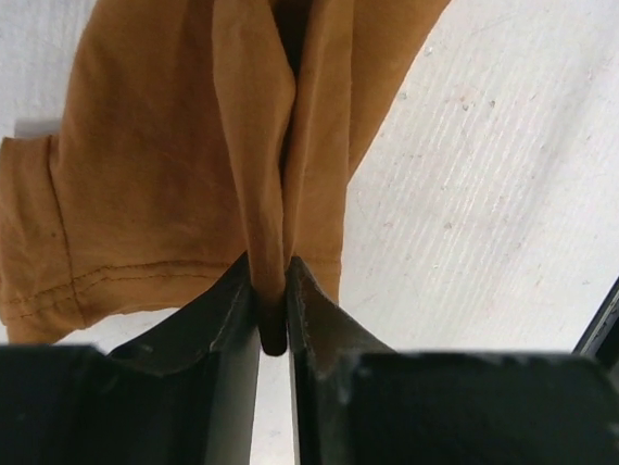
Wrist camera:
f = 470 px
Operator: With a tolerance of 4 centimeters, is the gripper pointed at the fabric near [252, 40]? Answer yes or no.
Robot: no
Operator: From this vantage point, how far off is the fabric near [252, 40] (centimeters)?
Robot: approx. 12.0 centimeters
